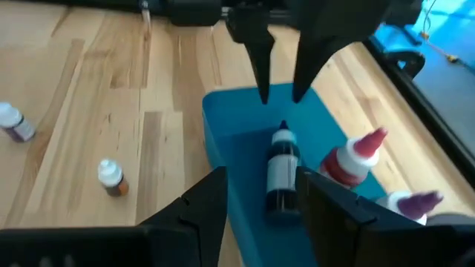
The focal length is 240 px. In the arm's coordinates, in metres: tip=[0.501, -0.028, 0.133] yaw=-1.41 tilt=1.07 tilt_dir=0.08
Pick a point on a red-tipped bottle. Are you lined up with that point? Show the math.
Red-tipped bottle: at (355, 157)
Spot straight below the gripper: (231, 254)
Error right in the picture ~ 0.085 m
Error up in the picture ~ 0.051 m
Picture right, in the arm's axes = (cos(yaw), sin(yaw)) = (cos(-1.41), sin(-1.41)) = (0.160, -0.987)
Picture up, in the arm's axes = (-sin(yaw), cos(yaw)) = (0.987, 0.160)
Move = error right * picture right + error up * picture up = 0.085 * (0.160, -0.987) + 0.051 * (0.987, 0.160) = (0.064, -0.076) m
Target = tip + move = (0.501, -0.028) + (0.064, -0.076) = (0.565, -0.104) m
Length of the move = sqrt(0.064**2 + (-0.076)**2) = 0.099 m
Lined up (within 0.02 m)? 0.099 >= 0.02, so no
